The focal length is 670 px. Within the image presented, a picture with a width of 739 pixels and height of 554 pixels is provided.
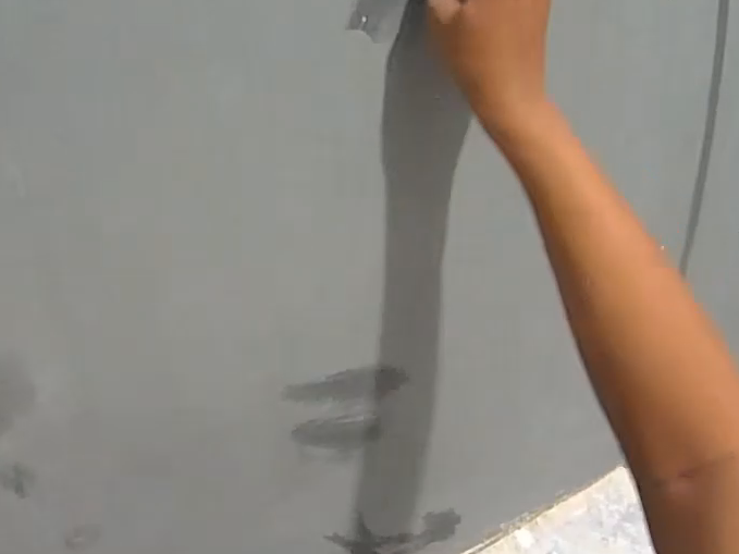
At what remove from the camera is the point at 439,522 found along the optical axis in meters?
0.813

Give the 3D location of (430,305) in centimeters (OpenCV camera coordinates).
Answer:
(5.6, 2.5, 60.4)

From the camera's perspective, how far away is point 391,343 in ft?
1.962

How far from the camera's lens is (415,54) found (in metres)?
0.463

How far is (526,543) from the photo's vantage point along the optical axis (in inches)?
35.53

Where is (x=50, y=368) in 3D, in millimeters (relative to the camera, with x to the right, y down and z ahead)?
(-227, 63, 435)

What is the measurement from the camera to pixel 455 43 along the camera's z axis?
397mm

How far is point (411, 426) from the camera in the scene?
2.216 feet

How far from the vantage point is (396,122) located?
1.606ft

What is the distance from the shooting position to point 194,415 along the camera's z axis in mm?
521

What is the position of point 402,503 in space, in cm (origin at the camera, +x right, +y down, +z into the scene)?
(4.3, 26.1, 74.6)

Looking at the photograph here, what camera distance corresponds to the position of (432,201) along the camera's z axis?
0.544 meters
